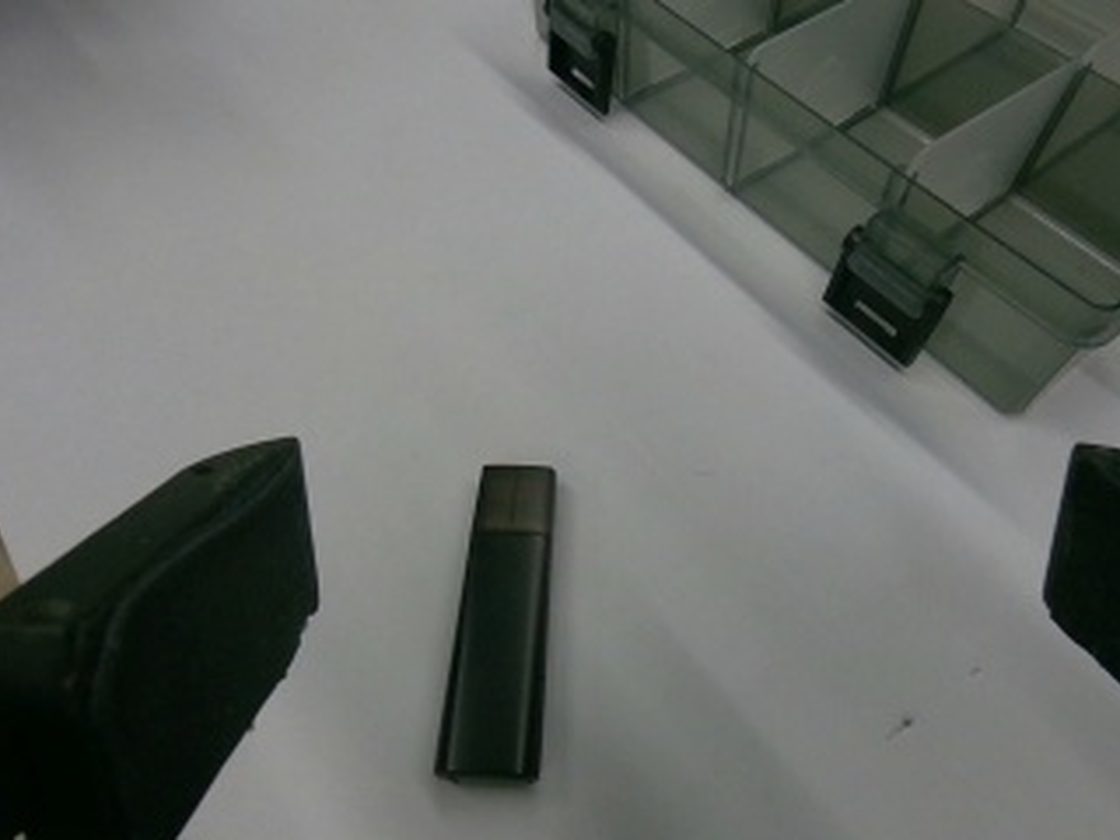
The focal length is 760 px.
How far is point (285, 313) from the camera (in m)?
0.19
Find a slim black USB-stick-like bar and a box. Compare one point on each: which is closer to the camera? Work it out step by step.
Slim black USB-stick-like bar: at (498, 617), depth ≈ 14.3 cm
Box: at (995, 173), depth ≈ 19.3 cm
Comparison: 14.3 < 19.3
Answer: slim black USB-stick-like bar
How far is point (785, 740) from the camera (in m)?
0.14
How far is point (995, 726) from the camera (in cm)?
14.2
